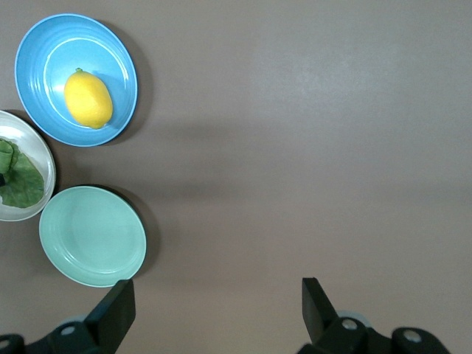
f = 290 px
Q: Robot: what's my move to the lemon in my own frame, on all axes (inches)? Use signs: + is left and up and forward.
A: [+8.0, +5.8, +10.5]
Q: With respect to the gripper, is the mint-green plate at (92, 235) located on the left or on the right?
A: left
Q: camera to the mint-green plate distance pls
Use inches.
A: 20.7
